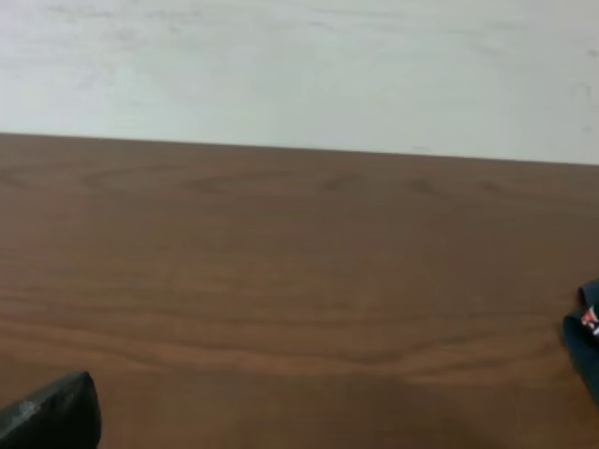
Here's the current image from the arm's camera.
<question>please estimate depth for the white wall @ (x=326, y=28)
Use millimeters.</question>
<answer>560</answer>
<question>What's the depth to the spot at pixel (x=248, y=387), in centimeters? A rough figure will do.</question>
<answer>32</answer>
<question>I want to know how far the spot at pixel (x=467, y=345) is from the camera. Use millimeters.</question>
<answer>348</answer>
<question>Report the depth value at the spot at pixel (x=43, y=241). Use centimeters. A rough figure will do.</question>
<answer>46</answer>
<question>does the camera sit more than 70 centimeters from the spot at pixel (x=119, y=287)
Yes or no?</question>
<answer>No</answer>
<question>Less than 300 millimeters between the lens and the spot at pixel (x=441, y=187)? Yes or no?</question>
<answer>No</answer>
